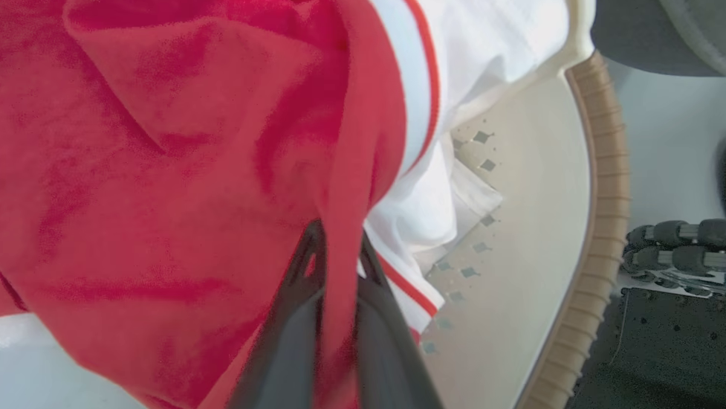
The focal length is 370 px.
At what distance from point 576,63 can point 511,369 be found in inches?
4.01

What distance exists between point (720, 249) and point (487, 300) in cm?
22.9

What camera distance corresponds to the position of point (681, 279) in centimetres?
29.6

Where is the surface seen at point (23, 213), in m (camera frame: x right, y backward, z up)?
(-0.120, -0.116, -0.003)

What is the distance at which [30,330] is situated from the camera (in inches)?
4.71

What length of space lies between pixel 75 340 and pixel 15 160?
0.07 m

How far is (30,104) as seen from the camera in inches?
4.66

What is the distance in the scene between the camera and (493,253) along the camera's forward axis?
0.517 feet

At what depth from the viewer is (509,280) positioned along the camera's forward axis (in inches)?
5.70

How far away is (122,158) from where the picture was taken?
128 mm

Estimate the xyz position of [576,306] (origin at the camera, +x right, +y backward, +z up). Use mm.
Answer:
(68, -123, -33)

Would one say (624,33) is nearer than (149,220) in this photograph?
No

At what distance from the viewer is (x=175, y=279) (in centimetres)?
12.8

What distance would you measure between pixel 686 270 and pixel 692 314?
39 mm

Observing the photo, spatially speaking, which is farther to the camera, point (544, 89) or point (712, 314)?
point (712, 314)

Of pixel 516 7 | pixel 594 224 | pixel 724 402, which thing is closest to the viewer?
pixel 516 7

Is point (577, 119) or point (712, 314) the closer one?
point (577, 119)

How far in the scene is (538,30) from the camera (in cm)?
11.1

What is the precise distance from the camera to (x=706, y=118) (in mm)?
442

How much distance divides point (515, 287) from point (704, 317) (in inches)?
9.53

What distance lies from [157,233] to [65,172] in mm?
40

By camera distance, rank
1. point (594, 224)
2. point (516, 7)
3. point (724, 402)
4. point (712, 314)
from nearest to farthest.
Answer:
point (516, 7) → point (594, 224) → point (724, 402) → point (712, 314)

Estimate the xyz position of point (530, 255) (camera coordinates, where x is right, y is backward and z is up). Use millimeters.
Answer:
(63, -144, -19)
